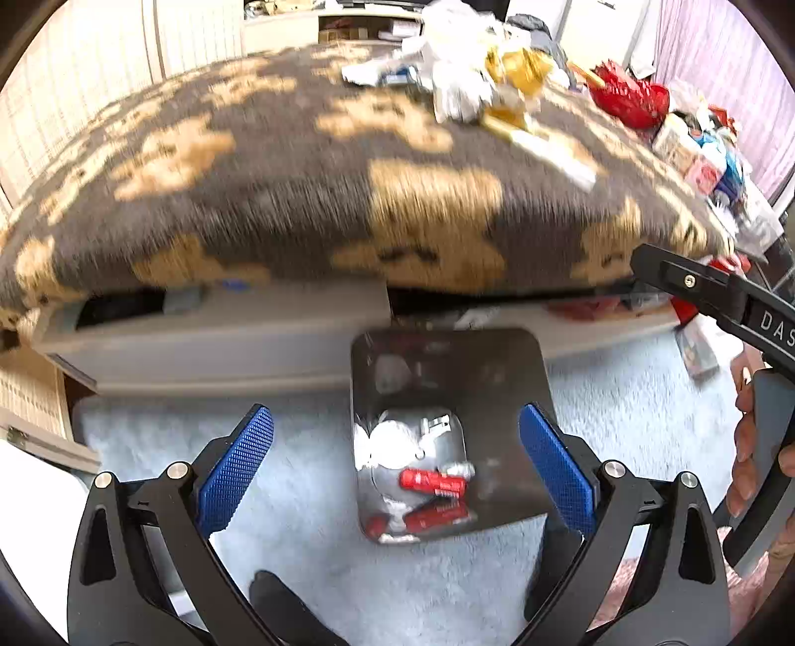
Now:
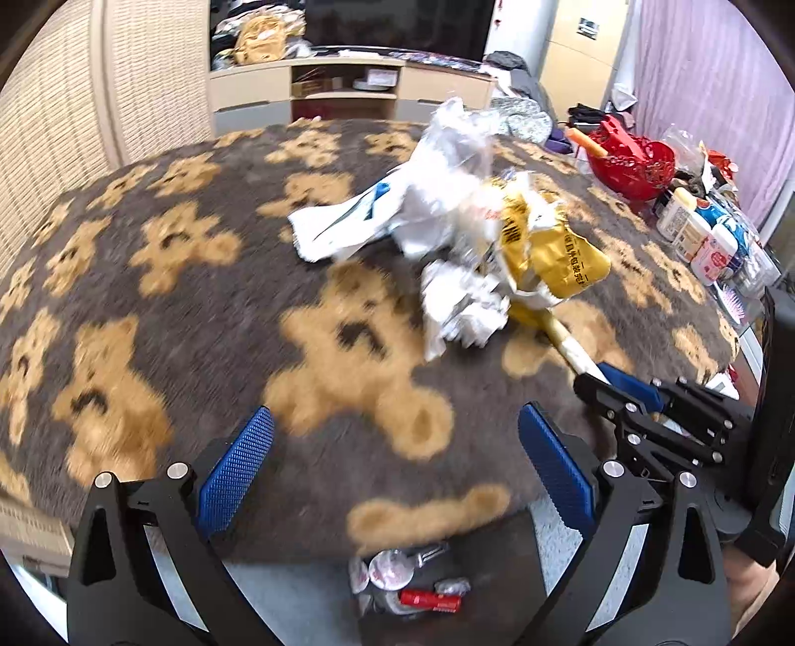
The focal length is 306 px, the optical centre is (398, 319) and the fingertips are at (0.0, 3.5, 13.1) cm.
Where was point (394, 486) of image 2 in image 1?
[407, 157]
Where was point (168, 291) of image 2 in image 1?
[238, 102]
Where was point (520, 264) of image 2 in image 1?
[498, 74]
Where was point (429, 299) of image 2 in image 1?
[436, 78]
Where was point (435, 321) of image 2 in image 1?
[440, 89]
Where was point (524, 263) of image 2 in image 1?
[500, 73]
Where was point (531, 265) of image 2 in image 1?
[505, 74]
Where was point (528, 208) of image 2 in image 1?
[503, 46]
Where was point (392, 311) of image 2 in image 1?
[411, 102]
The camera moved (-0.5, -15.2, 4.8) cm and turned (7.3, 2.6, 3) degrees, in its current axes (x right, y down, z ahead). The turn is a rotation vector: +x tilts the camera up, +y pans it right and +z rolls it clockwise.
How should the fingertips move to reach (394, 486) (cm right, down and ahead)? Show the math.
In image 1: (407, 157)
Lens distortion: too large to triangulate
Estimated depth ~ 12.8 cm
Right of the camera ~ -0.2 cm
Down from the camera ~ 7.8 cm
From the fingertips = (right, down, depth) - fingertips = (-0.2, 7.8, 12.8) - (0.0, 3.5, 13.1) = (-0.2, 4.3, -0.3) cm
Is that point where the fingertips would close? no
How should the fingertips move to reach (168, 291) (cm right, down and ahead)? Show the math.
In image 1: (238, 102)
Lens distortion: too large to triangulate
Estimated depth ~ 17.7 cm
Right of the camera ~ -16.8 cm
Down from the camera ~ -2.1 cm
From the fingertips = (right, down, depth) - fingertips = (-16.8, -2.1, 17.7) - (0.0, 3.5, 13.1) = (-16.8, -5.6, 4.6) cm
Is that point where the fingertips would close? no
